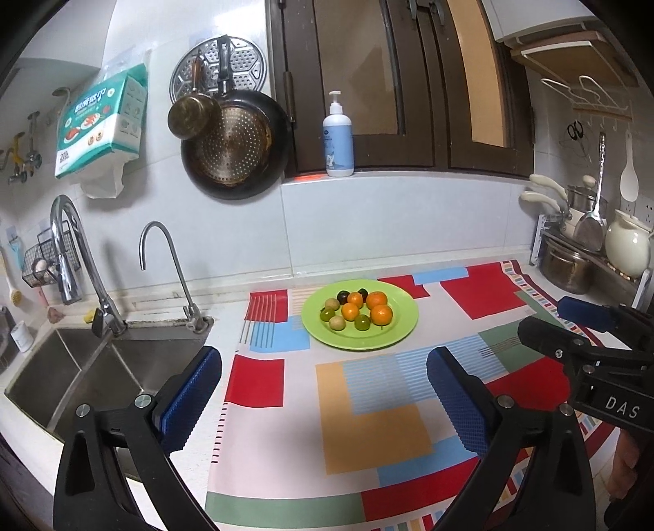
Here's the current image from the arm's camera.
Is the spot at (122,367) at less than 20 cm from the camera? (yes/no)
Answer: No
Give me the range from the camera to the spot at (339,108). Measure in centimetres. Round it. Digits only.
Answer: 43
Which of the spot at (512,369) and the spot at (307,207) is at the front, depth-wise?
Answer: spot at (512,369)
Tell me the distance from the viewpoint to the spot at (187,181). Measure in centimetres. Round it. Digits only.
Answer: 45
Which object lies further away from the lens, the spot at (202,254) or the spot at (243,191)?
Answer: spot at (202,254)
